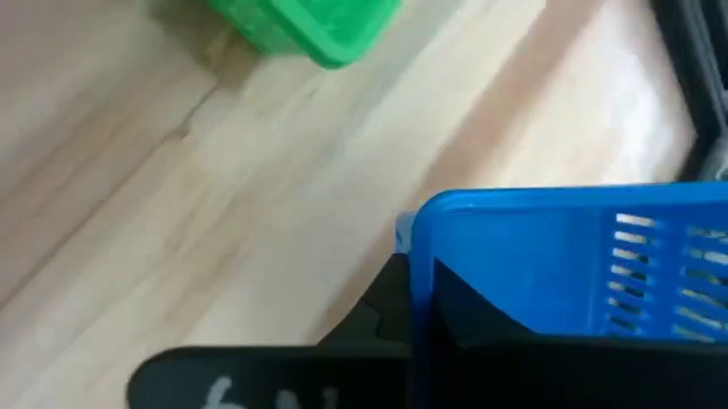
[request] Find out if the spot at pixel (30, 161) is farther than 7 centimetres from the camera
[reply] Yes.
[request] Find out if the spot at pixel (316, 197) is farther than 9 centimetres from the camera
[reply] Yes.
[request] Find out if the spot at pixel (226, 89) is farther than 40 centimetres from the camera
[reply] No.
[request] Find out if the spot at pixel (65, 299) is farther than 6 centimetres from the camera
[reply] Yes.
